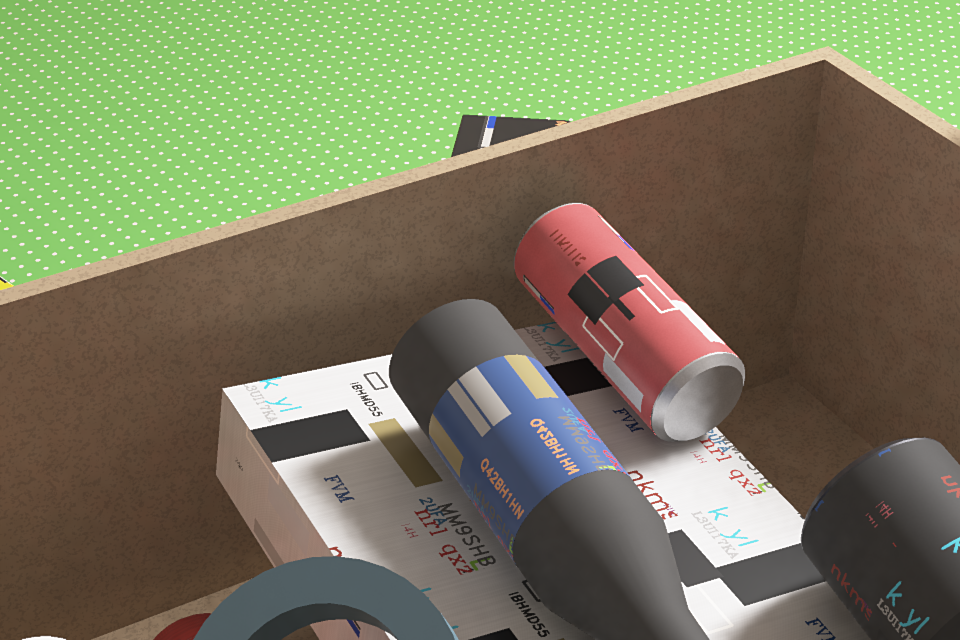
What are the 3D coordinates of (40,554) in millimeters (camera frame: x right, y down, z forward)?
(-217, 116, 895)

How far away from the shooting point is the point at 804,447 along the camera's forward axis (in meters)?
1.061

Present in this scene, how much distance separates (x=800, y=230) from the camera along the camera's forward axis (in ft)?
3.458

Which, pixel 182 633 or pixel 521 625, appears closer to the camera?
pixel 521 625

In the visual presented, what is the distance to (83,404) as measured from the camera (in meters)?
0.860

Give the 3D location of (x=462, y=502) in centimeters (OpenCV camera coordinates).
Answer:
(-0.8, 8.1, 80.6)

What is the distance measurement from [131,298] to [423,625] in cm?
24.6

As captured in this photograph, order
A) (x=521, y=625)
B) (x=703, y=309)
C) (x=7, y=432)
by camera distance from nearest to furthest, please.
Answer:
(x=521, y=625)
(x=7, y=432)
(x=703, y=309)

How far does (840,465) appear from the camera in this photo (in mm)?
1048

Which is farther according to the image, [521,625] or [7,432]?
[7,432]

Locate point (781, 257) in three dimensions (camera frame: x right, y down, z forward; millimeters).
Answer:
(176, -36, 1058)

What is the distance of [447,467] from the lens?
82.5cm

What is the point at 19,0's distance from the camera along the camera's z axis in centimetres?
368.7

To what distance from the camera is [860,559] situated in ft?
2.398

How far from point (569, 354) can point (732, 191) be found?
0.161m

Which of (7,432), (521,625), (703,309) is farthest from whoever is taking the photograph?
(703,309)

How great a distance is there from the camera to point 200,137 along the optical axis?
3232mm

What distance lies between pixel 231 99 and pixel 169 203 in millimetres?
364

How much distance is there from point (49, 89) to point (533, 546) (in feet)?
9.266

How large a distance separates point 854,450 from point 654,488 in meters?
0.264

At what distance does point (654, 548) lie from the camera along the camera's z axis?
2.362 feet

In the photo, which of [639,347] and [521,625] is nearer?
[521,625]

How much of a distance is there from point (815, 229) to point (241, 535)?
0.371 m
